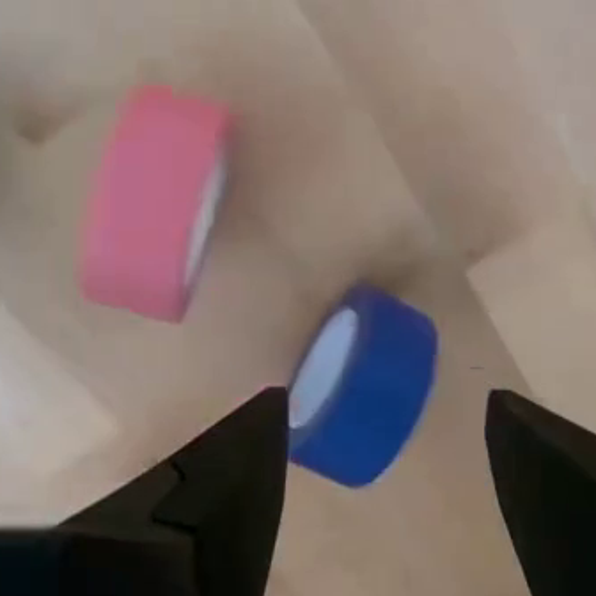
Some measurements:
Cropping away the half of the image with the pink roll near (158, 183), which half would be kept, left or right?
right
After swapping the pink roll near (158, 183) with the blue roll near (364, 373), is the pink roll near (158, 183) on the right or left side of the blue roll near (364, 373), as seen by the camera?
right
